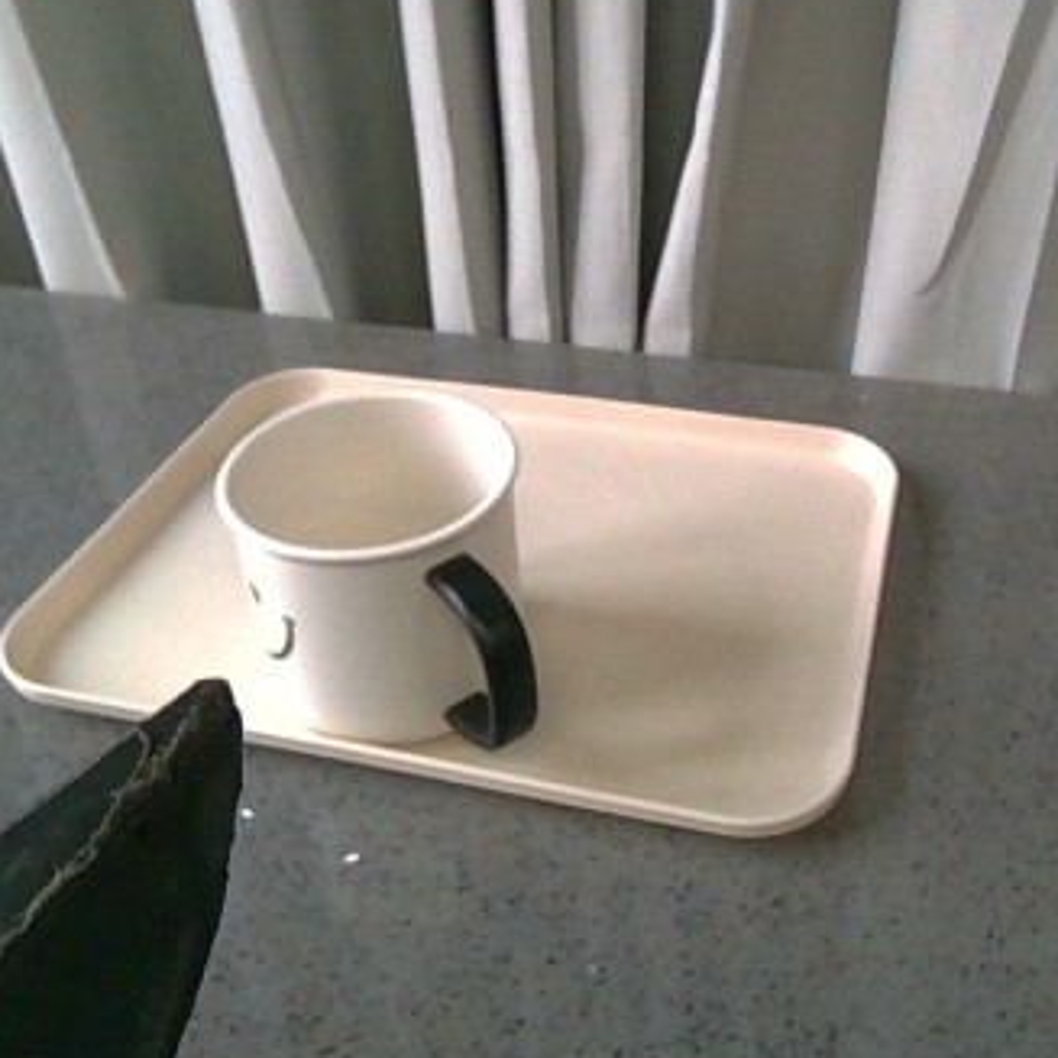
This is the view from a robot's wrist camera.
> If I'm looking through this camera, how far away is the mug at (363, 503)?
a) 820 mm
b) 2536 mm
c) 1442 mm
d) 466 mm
d
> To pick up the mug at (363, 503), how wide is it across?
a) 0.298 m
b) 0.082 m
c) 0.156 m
b
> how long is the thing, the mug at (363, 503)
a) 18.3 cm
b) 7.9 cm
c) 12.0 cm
c
